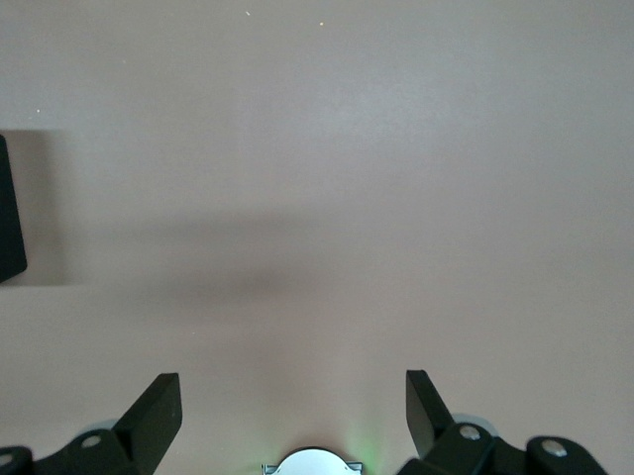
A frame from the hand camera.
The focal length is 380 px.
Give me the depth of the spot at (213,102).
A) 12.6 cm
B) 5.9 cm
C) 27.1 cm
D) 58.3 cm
D)
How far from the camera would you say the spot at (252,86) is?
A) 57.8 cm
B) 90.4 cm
A)
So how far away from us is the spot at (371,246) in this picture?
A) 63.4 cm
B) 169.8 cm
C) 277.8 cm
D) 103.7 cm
A)
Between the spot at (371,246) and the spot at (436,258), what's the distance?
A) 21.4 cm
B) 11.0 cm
B)
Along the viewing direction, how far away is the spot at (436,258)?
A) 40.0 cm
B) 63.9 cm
B)
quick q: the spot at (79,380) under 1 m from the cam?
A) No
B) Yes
B)
